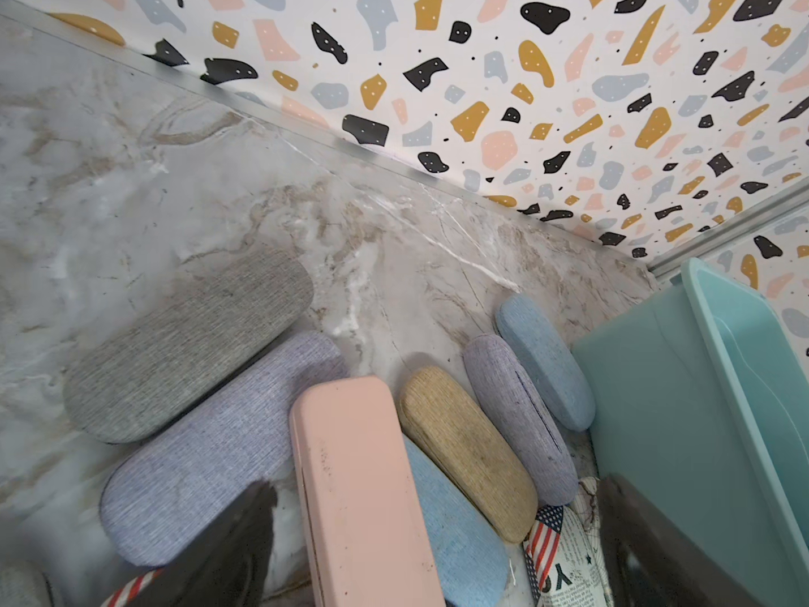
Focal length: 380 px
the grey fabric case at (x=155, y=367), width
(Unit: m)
0.056 m.
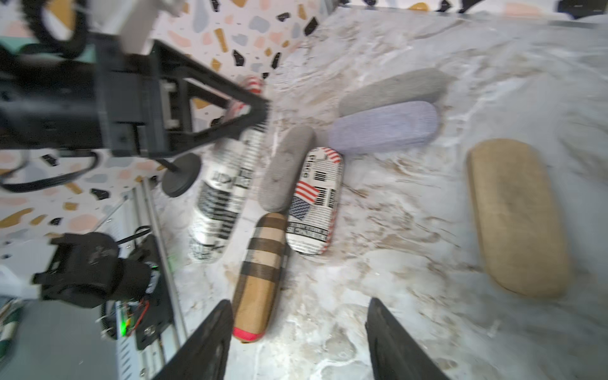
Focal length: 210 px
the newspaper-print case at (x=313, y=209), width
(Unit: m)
0.066 m.
